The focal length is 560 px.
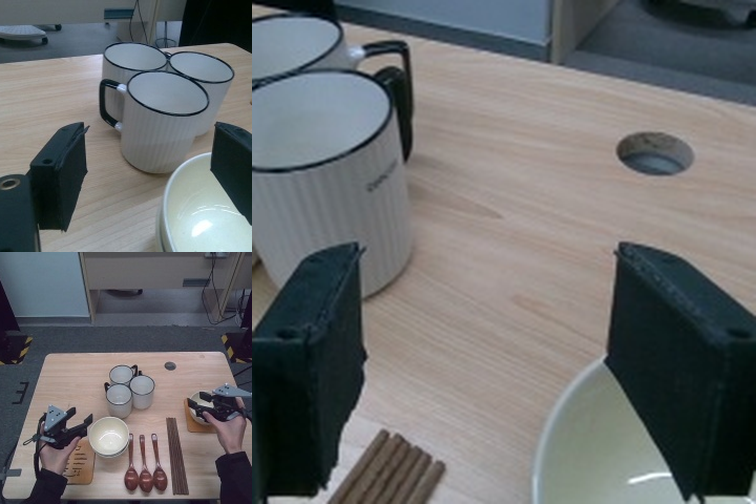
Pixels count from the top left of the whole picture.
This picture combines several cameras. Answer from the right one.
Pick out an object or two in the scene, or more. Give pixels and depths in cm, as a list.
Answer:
- chopsticks (375, 500): 21.8 cm

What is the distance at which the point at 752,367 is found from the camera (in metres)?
0.074

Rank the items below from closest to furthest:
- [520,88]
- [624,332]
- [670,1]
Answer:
1. [624,332]
2. [520,88]
3. [670,1]

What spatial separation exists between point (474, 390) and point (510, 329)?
39 millimetres

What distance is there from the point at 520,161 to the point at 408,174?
7.6 centimetres

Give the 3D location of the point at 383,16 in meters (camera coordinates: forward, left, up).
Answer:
(1.783, 0.400, 0.778)

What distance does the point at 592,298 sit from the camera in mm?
296

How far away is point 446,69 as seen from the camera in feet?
1.536

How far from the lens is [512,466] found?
0.233 metres

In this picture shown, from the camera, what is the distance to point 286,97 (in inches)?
10.89

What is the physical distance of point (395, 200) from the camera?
269mm

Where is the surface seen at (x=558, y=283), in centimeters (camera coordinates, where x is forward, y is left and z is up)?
(30.3, -2.8, -1.7)

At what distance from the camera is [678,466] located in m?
0.084

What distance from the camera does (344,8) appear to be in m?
1.824

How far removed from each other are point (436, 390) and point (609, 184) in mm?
179

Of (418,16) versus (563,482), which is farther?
(418,16)

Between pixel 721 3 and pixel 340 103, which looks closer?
pixel 340 103

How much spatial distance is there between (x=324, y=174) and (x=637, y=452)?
17.0cm
